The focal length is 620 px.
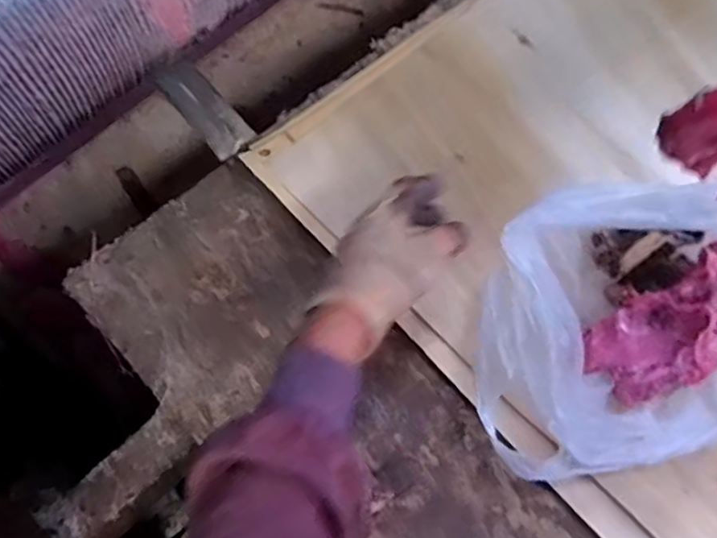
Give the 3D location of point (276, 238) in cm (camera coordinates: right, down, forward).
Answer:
(-7.5, -2.7, 57.3)

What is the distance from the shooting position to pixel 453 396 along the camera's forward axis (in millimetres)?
522

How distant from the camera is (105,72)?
1.387 ft

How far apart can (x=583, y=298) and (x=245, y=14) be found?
82.1 cm

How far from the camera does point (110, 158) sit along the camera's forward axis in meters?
0.995

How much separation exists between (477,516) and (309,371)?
24.0cm

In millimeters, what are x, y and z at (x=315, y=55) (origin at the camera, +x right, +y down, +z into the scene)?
(-73, -362, 1083)

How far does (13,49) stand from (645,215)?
432 millimetres

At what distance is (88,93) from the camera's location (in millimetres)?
425

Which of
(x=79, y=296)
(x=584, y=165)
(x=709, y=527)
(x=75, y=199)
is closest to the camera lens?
(x=709, y=527)

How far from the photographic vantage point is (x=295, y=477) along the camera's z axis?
30.3 centimetres

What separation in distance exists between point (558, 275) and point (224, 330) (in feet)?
0.922

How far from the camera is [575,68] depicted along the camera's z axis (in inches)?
25.63

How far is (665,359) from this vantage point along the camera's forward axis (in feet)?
1.572

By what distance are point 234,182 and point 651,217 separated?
1.196 ft

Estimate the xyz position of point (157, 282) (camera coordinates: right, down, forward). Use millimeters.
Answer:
(-177, 13, 551)

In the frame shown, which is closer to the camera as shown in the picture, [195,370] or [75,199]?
[195,370]

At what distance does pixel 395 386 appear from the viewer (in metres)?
0.529

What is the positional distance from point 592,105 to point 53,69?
49.0 cm

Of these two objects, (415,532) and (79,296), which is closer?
(415,532)

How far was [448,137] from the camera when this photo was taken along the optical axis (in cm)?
62.3

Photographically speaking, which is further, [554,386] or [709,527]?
[709,527]

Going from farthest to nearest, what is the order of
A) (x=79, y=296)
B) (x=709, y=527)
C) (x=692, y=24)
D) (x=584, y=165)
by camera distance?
1. (x=692, y=24)
2. (x=584, y=165)
3. (x=79, y=296)
4. (x=709, y=527)
